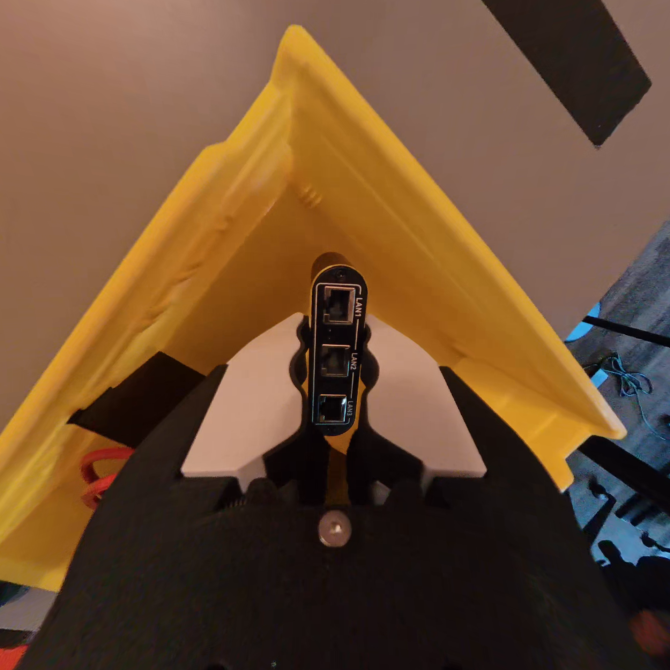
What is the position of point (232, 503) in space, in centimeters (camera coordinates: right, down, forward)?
(-2.2, 3.7, 6.2)

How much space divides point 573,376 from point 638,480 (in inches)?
49.27

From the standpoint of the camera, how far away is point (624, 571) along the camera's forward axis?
1180mm

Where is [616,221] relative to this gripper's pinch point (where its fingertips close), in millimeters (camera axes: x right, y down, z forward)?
(216, -79, 71)

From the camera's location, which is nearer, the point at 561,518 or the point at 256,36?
the point at 561,518

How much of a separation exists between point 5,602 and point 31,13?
382 millimetres

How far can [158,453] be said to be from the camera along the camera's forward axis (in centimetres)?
6.6

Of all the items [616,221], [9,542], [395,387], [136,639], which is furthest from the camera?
[616,221]

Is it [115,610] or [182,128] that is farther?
[182,128]

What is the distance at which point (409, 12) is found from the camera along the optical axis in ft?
0.491

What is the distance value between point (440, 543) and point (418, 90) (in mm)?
213

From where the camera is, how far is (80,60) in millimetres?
133

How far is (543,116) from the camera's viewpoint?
0.180m

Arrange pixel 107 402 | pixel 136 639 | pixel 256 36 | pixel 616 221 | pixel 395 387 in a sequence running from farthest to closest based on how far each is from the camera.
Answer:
pixel 616 221 → pixel 256 36 → pixel 107 402 → pixel 395 387 → pixel 136 639

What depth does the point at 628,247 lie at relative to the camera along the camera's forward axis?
0.739ft

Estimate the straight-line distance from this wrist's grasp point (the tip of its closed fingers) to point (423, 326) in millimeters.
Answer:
94

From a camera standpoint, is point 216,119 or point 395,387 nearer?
point 395,387

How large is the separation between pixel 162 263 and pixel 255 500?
0.072m

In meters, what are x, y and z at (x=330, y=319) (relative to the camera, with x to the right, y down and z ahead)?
(-0.002, -0.006, 0.112)

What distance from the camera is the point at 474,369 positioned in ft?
0.714

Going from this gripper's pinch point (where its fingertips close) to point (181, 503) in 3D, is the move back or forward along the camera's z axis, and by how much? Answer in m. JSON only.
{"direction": "back", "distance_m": 0.088}

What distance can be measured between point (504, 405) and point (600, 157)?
185 millimetres

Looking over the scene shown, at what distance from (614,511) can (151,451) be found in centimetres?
250.1

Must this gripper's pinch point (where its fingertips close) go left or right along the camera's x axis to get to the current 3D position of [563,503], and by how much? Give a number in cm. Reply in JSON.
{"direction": "right", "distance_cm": 4.7}

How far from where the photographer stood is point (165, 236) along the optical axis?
0.075m

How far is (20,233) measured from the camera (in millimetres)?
151

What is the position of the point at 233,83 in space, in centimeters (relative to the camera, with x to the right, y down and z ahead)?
(-5.3, -13.1, 14.6)
